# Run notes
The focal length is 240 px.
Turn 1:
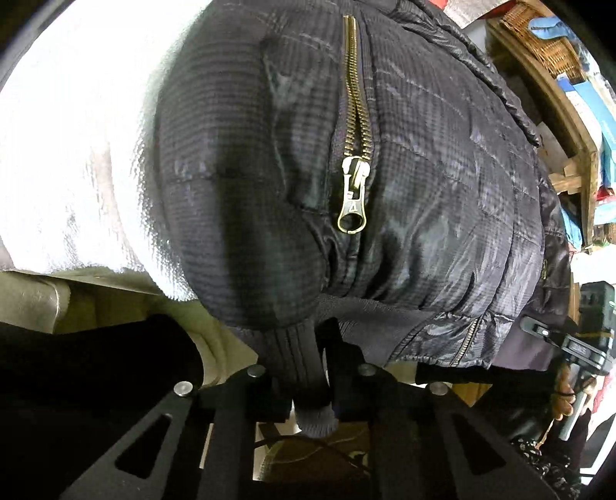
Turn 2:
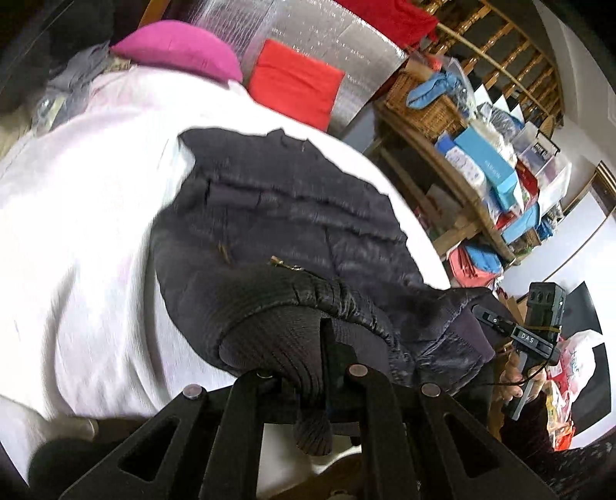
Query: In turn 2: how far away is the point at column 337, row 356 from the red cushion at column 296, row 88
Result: Around 101.0 cm
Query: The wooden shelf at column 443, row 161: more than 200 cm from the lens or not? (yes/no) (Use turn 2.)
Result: No
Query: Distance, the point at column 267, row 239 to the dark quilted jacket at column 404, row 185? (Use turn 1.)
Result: Around 7.3 cm
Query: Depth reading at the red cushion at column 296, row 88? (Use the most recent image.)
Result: Around 76.8 cm
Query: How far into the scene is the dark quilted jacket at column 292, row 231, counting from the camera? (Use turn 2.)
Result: Around 35.0 cm
